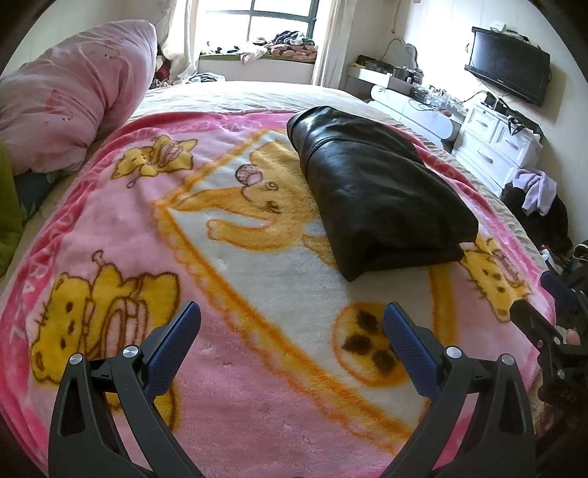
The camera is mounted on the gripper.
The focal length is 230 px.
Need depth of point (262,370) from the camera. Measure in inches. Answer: 6.2 inches
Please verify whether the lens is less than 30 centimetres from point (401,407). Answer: yes
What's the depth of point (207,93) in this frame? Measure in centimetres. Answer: 92.6 centimetres
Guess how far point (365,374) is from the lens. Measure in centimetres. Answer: 16.1 centimetres
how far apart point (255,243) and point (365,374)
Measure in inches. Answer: 7.1 inches
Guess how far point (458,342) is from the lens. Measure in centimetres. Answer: 18.2 centimetres
